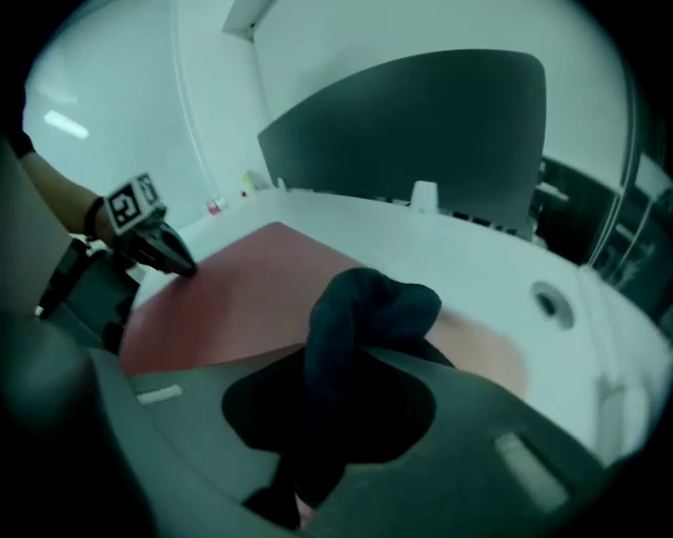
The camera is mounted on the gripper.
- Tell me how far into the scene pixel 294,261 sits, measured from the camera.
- 21.5 cm
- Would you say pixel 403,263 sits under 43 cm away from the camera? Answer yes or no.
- yes
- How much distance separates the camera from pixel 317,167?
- 39.0 cm
